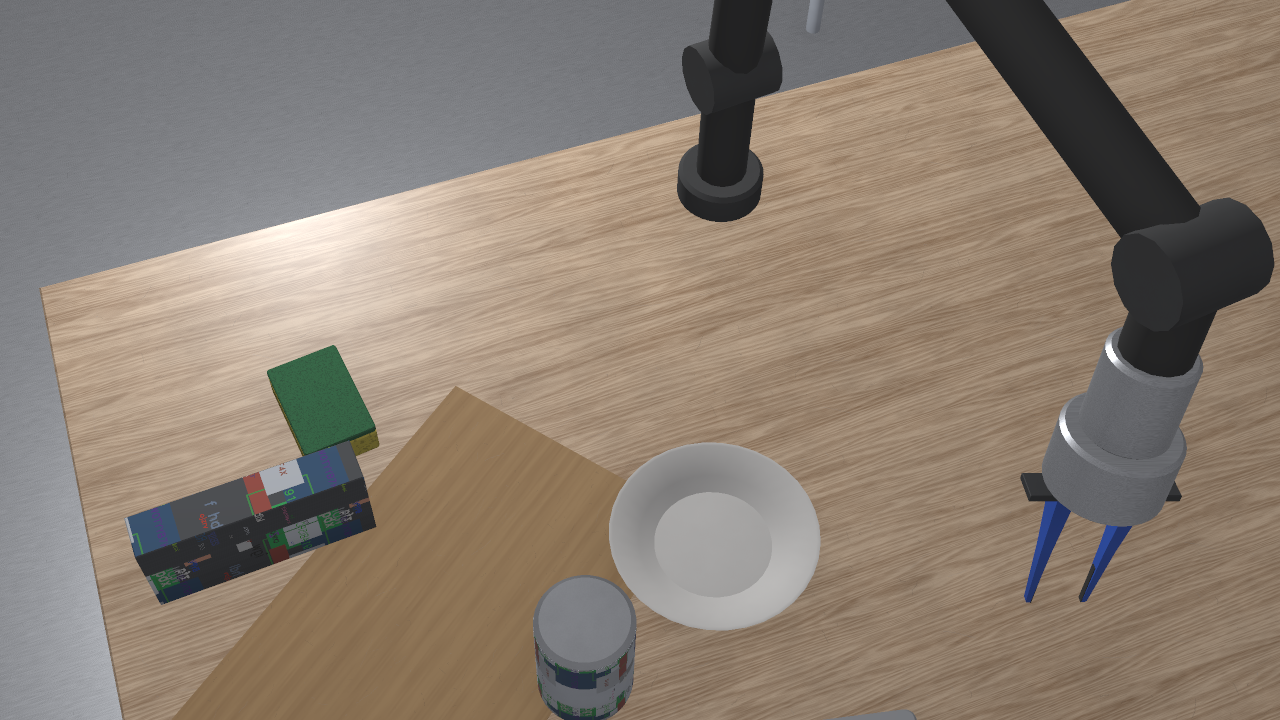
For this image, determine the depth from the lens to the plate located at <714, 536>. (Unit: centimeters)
Roughly 119.7cm

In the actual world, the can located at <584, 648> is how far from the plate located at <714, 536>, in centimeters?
Roughly 20.9cm

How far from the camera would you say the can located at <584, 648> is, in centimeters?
Roughly 102.4cm

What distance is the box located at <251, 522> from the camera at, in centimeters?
Roughly 111.5cm

